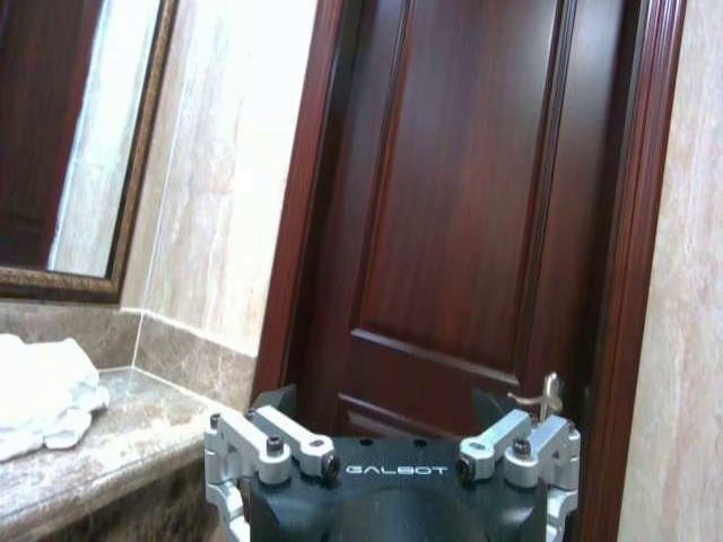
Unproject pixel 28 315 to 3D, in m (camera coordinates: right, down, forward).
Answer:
(-0.674, 0.064, 0.733)

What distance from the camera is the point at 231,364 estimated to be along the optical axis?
35.89 inches

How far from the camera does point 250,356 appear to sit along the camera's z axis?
90.8 centimetres

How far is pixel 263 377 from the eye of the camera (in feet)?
2.92

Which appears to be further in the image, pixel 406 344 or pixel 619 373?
pixel 406 344

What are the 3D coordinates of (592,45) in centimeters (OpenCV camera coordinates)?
(56.1, -42.3, 90.5)

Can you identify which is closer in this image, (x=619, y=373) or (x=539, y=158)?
(x=619, y=373)

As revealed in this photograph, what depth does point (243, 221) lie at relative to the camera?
97.1 cm

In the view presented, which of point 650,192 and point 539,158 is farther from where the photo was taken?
point 539,158

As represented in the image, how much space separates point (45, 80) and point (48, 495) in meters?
1.11

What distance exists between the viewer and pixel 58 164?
1.08 m

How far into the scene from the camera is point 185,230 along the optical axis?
1003mm

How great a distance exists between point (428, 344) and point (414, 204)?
0.915 feet

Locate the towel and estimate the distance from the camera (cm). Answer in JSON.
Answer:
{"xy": [41, 395], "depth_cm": 57.0}

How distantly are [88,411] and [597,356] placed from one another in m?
0.99

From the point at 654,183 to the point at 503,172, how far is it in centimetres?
31.1

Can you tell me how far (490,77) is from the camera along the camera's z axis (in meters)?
0.97

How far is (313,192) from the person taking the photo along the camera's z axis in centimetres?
93.3
